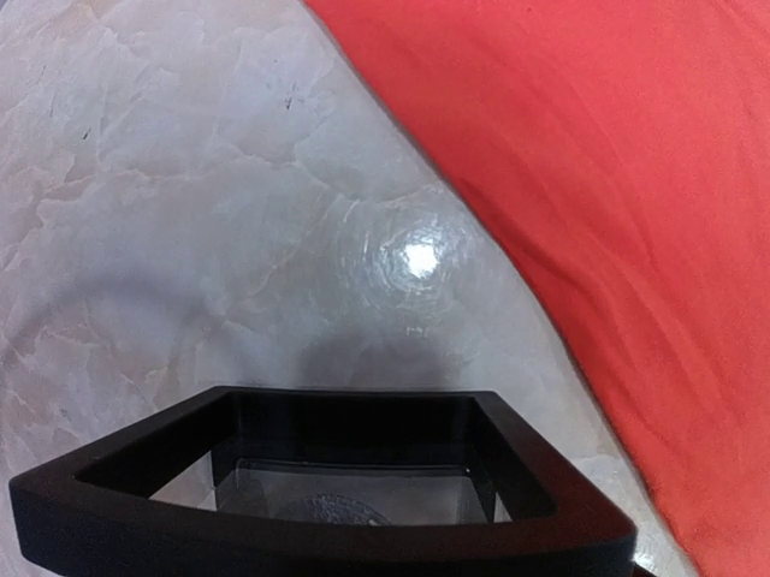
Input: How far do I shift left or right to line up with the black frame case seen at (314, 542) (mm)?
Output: It comes to 9 mm to the left.
